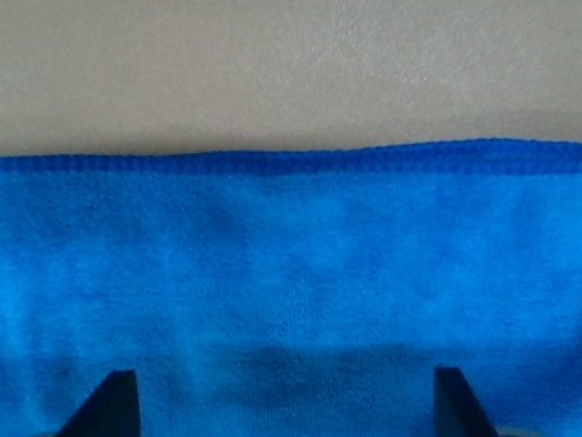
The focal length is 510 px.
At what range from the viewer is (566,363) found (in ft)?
0.526

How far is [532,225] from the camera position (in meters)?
0.157

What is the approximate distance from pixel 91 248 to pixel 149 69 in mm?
60

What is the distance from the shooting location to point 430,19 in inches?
6.04

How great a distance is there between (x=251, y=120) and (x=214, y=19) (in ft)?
0.109

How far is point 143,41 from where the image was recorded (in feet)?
0.522

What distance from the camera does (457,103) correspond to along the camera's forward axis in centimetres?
15.8

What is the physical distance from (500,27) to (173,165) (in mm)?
111

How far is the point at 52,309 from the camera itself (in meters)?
0.171

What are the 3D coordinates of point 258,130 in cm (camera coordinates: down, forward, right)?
(-2.8, 16.3, -1.0)

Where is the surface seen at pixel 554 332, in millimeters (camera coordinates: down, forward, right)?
(37, 161, 85)

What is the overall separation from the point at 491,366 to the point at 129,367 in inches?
4.61

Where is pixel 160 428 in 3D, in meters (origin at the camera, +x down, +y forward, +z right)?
(0.069, 0.173, -0.043)

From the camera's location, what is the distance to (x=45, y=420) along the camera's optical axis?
175 mm

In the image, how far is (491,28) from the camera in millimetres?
153

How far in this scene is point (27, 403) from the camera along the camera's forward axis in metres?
0.175

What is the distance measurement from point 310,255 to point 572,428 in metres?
0.099

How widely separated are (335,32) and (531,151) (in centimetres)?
7.1
